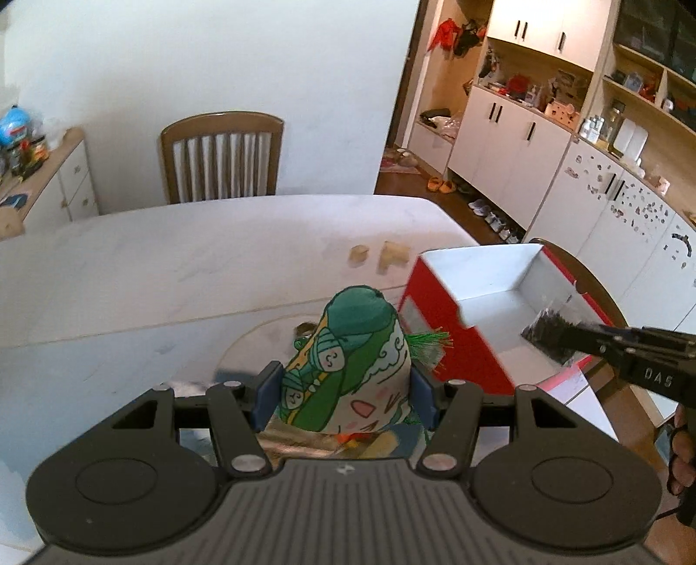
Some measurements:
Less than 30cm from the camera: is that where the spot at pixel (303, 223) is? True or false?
False.

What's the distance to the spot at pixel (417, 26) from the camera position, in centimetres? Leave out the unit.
230.1

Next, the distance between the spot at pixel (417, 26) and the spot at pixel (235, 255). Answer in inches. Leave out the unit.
125.1

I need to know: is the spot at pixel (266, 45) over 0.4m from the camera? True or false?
True.

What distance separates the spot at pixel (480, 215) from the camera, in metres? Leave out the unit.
2.456

